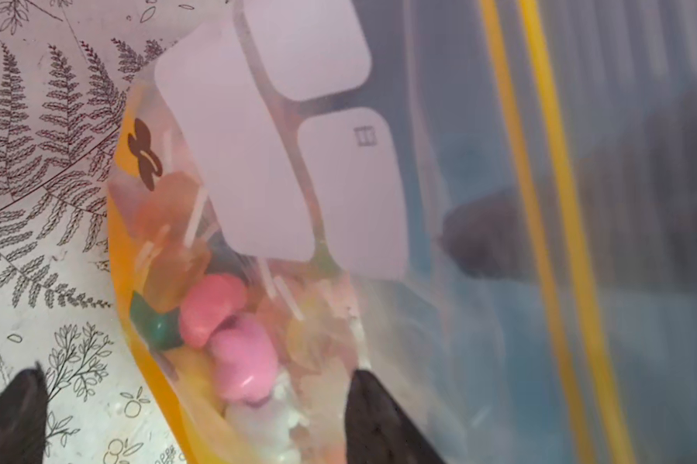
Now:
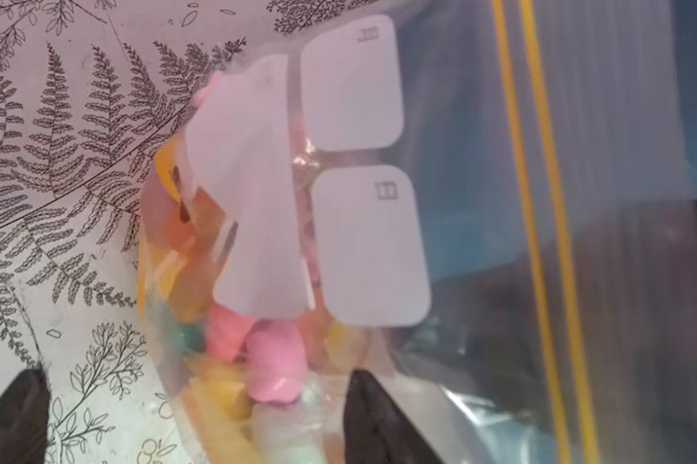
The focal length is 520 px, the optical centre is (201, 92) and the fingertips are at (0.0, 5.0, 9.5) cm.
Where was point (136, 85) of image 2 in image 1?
[94, 83]
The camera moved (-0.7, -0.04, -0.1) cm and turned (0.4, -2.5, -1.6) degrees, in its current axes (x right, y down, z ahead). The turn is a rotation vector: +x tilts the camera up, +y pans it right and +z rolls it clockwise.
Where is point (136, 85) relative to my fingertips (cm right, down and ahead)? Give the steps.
In image 1: (94, 83)
Lens distortion: small
With the camera's turn undone = (94, 83) rotated by (-0.4, 2.5, 1.6) degrees = (118, 84)
Parallax in x = 118 - 136 = -18 px
Pixels from centre = 118 - 201 = -83 px
Depth = (focal length × move right - pixels from centre × move ahead) / parallax = (520 × (-0.7) - (-83) × (-0.1)) / (-18) = (-364 - 8.3) / (-18) = -372.3 / (-18) = 20.7 cm
Right of the camera = (x - centre x) × depth / focal length = (136 - 201) × 20.7 / 520 = -2.6 cm
Down from the camera = (y - centre y) × depth / focal length = (85 - 92) × 20.7 / 520 = -0.3 cm
Offset = (right, down, depth) - fingertips = (-2.6, -0.3, 20.7) - (0.0, 5.0, 9.5) = (-2.6, -5.3, 11.2) cm
Is that point where the fingertips would close? no
